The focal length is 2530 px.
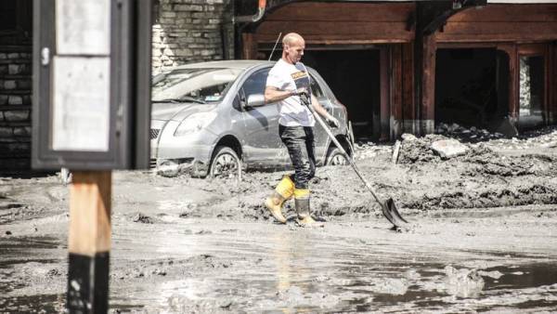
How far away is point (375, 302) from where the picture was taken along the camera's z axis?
15.0 meters

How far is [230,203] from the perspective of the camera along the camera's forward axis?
26.4 m

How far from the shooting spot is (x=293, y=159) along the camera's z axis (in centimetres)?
2345

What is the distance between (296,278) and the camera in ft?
55.2

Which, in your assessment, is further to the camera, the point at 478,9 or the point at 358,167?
the point at 478,9

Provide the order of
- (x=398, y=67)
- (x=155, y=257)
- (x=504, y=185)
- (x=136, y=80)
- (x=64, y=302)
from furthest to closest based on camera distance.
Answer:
1. (x=398, y=67)
2. (x=504, y=185)
3. (x=155, y=257)
4. (x=64, y=302)
5. (x=136, y=80)

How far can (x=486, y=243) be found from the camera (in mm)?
20944

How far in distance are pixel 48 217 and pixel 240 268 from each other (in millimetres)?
6144

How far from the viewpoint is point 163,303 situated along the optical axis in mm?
14872

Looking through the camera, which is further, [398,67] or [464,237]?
[398,67]

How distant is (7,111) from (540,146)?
1280 cm

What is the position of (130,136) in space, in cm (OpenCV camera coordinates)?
(-43, -6, 728)

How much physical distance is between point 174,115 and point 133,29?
22.1 meters

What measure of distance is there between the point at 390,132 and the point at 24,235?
2671 centimetres

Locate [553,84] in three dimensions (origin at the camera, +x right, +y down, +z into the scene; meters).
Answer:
(5.77, -1.53, 53.08)

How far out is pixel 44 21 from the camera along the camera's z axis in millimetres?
7300

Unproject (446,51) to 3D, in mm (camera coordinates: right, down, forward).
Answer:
(3517, -2212, 53145)

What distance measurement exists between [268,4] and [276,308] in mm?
26014

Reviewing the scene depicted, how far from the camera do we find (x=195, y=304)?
14.7 metres

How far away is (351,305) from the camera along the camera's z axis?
1482cm

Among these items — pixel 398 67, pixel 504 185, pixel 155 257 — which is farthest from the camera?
pixel 398 67

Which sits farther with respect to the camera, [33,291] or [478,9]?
[478,9]

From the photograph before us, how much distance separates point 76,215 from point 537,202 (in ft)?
72.1
